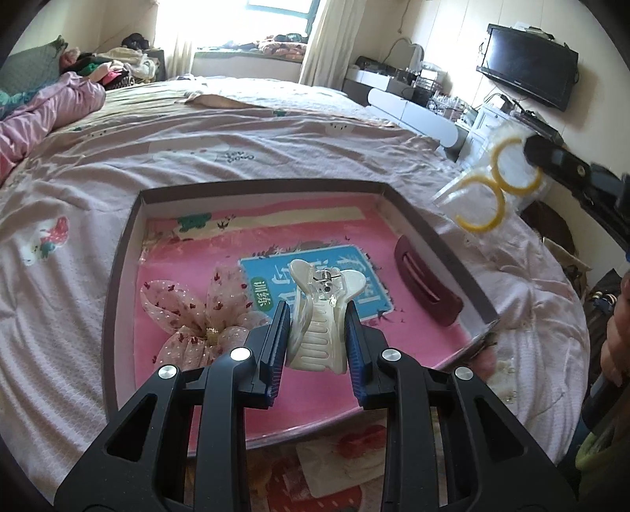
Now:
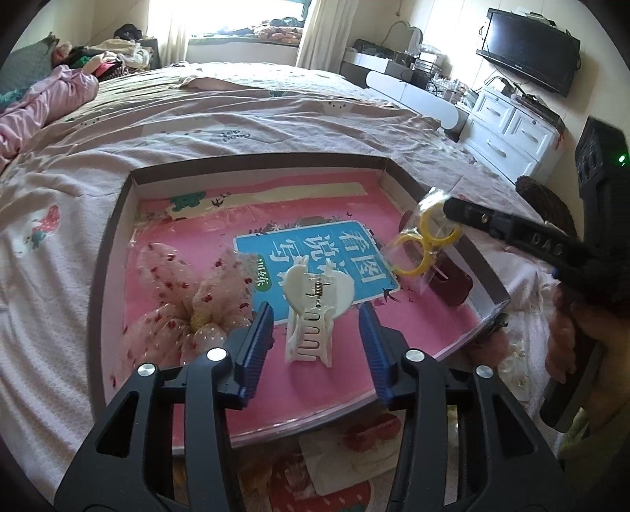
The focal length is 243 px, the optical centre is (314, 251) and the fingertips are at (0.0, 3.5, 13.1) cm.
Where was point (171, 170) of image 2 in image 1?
[180, 192]
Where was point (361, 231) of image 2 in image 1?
[358, 255]
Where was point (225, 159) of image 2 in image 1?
[231, 184]
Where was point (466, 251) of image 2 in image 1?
[458, 272]
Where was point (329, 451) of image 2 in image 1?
[324, 457]
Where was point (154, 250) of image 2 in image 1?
[162, 270]
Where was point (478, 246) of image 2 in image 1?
[469, 267]
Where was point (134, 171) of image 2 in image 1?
[143, 191]
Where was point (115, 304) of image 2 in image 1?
[126, 318]
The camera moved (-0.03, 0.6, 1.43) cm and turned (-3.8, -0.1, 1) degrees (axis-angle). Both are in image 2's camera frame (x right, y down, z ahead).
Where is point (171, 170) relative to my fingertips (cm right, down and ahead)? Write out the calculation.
In image 1: (180, 192)
Lens distortion: too large to triangulate
Depth ≈ 19.3 cm
Right of the camera ≈ -13.5 cm
Down from the camera ≈ -7.7 cm
From the fingertips = (right, down, depth) − fingertips = (-13.5, -7.7, 19.3) − (0.0, 3.5, 13.1) = (-13.5, -11.2, 6.2) cm
Would closing now pinch that exact spot? no
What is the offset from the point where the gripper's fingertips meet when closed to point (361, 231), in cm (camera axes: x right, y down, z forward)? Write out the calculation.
In image 1: (358, 255)
Lens distortion: small
With the camera's turn undone = (358, 255) rotated by (3.8, 0.1, -1) degrees = (358, 238)
Disparity in y = 238 − 231 = 7 px, too small to triangulate
Depth ≈ 22.8 cm
Right of the camera = (x − centre x) × depth ÷ focal length = (361 − 314) × 22.8 ÷ 243 = 4.4 cm
Down from the camera = (y − centre y) × depth ÷ focal length = (231 − 251) × 22.8 ÷ 243 = -1.9 cm
From the fingertips = (right, down, depth) − fingertips = (4.4, -1.9, 22.8) − (0.0, 3.5, 13.1) = (4.4, -5.4, 9.7) cm
Would closing now pinch that exact spot? no
